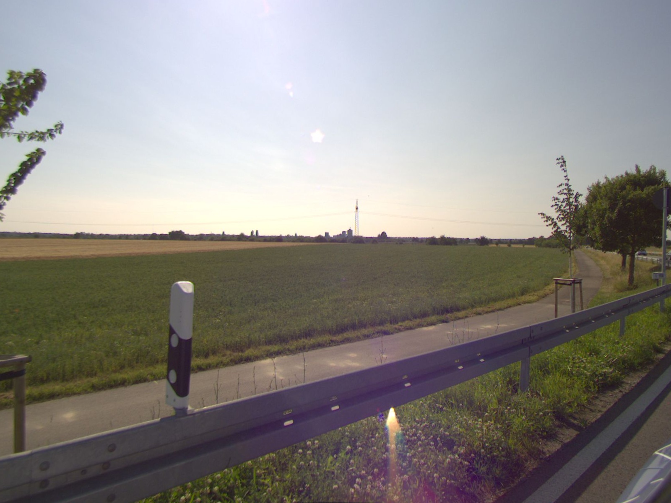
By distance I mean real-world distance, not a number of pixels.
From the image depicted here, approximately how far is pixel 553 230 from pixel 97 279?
29.9 metres

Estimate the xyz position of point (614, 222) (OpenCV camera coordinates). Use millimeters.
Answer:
(17800, -1773, 26664)

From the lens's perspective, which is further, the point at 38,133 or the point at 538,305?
the point at 538,305

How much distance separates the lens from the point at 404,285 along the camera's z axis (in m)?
30.2

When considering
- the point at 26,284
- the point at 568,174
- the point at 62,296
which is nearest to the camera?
the point at 568,174

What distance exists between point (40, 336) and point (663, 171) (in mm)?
48384

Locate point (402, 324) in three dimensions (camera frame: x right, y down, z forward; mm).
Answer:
(2813, 2929, 17492)

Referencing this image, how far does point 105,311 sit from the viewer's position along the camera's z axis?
17.3 meters

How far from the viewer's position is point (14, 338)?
12954 millimetres

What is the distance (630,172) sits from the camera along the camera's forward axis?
39.4 metres

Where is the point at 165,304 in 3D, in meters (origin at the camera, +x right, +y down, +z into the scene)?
(-7.89, 2.34, 19.28)

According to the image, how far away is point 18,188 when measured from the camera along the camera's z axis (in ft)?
12.7

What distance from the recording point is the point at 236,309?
726 inches

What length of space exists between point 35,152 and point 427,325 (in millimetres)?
15617

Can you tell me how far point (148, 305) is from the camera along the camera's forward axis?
1841 cm

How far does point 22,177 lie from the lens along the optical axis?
3.91 meters

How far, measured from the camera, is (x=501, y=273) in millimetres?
42076

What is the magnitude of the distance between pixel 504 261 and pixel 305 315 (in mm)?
50908

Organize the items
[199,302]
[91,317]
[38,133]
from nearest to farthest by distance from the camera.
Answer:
[38,133] → [91,317] → [199,302]

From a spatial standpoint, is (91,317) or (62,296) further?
(62,296)

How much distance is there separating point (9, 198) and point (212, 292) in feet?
65.1

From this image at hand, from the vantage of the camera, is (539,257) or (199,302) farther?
(539,257)

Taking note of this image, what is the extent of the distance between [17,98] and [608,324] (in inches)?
316
